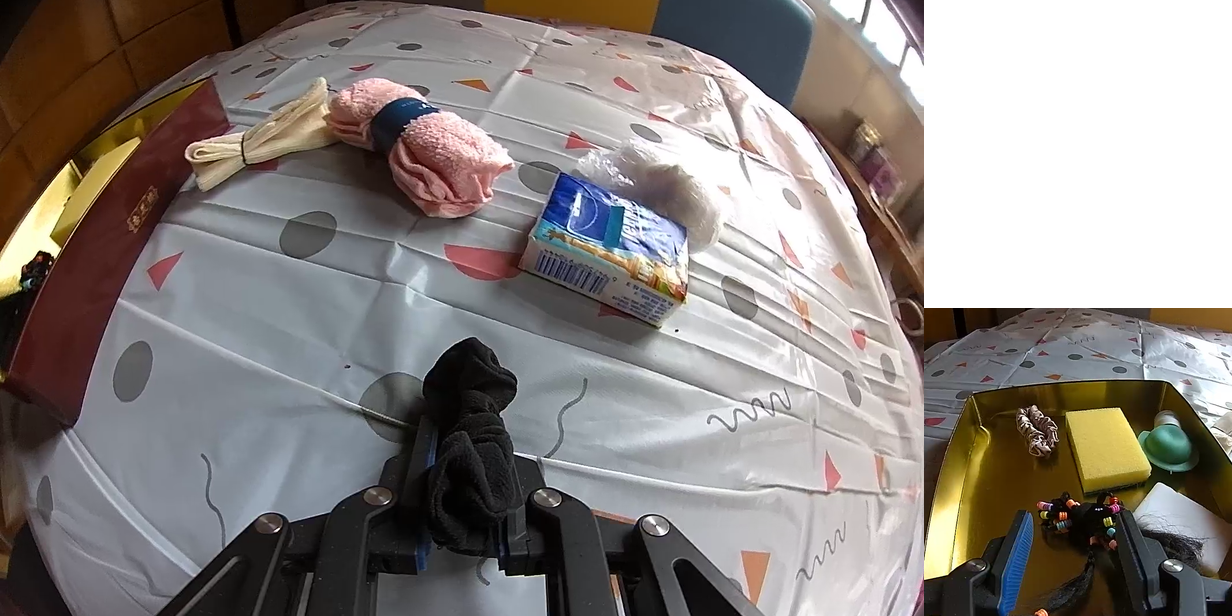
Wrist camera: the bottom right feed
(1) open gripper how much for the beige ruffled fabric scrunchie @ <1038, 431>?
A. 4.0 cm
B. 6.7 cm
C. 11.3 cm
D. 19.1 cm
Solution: A.
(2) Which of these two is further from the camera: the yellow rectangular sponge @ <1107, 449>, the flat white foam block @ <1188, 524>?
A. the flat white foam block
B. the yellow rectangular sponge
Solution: B.
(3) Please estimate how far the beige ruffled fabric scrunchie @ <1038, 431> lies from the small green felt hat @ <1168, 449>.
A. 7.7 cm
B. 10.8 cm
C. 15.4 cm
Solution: C.
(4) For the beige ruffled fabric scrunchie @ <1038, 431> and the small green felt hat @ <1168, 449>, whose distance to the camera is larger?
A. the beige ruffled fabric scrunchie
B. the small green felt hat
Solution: A.
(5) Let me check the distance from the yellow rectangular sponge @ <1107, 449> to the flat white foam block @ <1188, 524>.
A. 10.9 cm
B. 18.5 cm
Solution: A.
